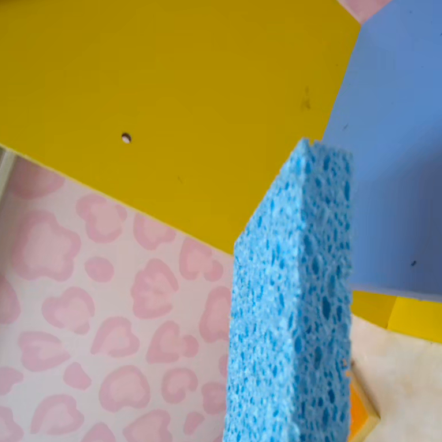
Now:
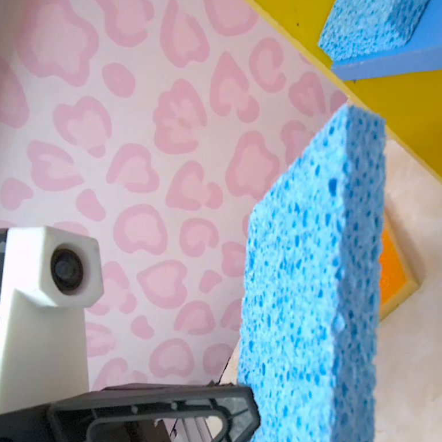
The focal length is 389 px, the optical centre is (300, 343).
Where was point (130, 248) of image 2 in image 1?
[115, 407]
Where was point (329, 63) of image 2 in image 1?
hidden
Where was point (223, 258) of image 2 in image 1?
[204, 398]
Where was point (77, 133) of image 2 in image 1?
[63, 317]
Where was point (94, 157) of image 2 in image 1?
[80, 335]
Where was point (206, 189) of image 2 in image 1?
[182, 342]
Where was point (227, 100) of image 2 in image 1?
[194, 267]
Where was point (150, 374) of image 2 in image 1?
out of view
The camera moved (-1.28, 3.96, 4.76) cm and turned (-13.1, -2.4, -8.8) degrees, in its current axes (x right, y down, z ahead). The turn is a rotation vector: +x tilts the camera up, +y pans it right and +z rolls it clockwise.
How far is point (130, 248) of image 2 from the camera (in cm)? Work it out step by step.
Match in image 1: (115, 407)
Lens distortion: small, but non-square pixels can throw off triangulation
Depth by eye ~ 55.6 cm
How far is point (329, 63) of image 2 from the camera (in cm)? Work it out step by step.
Match in image 1: hidden, so can't triangulate
Depth by eye ~ 24.5 cm
